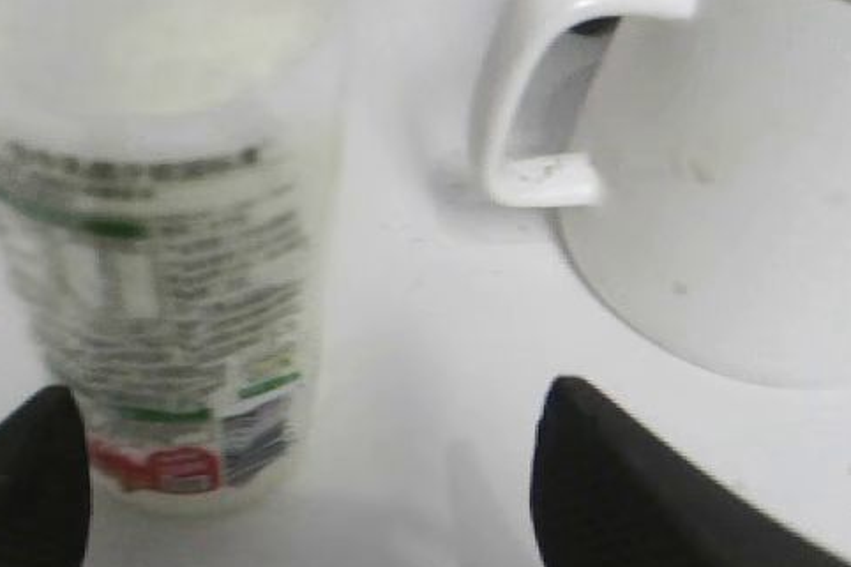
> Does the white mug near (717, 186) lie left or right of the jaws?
right
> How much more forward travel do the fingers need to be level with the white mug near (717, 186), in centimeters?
5.9
